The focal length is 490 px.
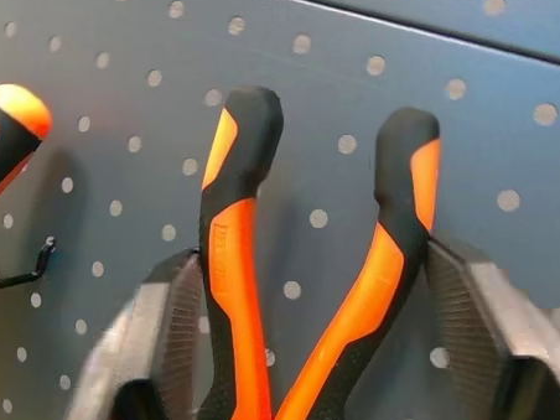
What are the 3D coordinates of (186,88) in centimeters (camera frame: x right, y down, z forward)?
(-3.0, -3.9, 16.1)

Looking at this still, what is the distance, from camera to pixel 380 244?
0.12 meters

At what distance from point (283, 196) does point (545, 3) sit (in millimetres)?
86

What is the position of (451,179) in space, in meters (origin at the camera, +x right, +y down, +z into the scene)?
(0.046, -0.008, 0.131)

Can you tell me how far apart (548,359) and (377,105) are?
8.1 cm

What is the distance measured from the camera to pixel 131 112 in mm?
168

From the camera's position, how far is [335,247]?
14.2 centimetres

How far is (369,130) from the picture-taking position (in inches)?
5.48

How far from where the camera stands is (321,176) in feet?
0.47

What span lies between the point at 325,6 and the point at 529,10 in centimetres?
5.5

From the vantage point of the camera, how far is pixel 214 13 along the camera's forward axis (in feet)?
0.52

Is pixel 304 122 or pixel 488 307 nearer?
pixel 488 307

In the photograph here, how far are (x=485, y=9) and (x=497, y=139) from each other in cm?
3.5

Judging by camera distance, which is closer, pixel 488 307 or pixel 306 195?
pixel 488 307

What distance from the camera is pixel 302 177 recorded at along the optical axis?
14.6 cm

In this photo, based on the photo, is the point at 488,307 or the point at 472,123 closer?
the point at 488,307

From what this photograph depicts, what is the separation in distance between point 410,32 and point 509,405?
9.8 cm

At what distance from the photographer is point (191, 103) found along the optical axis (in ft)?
0.53

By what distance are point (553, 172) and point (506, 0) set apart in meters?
0.05

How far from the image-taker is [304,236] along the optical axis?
0.477 feet

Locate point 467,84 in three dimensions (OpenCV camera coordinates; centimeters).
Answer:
(5.0, -3.3, 13.0)
